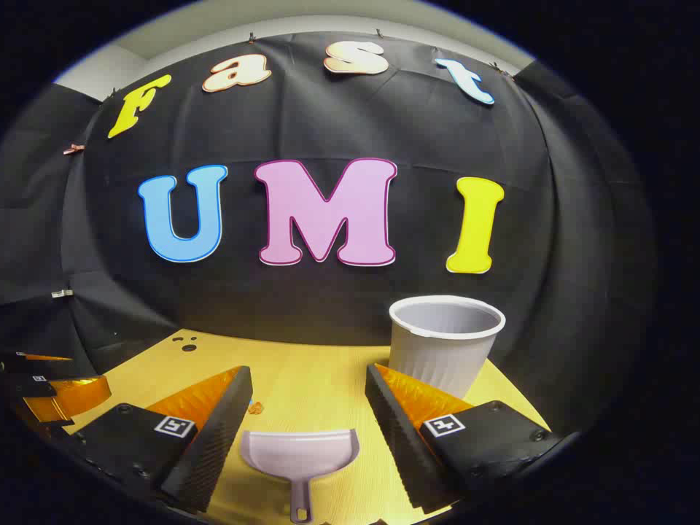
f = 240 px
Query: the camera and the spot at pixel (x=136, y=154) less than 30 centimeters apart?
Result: no
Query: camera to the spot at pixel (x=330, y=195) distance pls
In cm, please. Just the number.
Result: 60.2
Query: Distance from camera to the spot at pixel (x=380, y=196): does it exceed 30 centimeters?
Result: yes
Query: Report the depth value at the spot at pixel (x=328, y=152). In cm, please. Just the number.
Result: 57.5
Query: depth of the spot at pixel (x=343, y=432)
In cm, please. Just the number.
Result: 33.5
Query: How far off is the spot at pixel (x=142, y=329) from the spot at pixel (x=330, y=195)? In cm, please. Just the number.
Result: 90.1
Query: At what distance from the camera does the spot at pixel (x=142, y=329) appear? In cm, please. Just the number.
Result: 60.2
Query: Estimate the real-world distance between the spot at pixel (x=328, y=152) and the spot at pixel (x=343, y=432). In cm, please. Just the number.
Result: 75.2
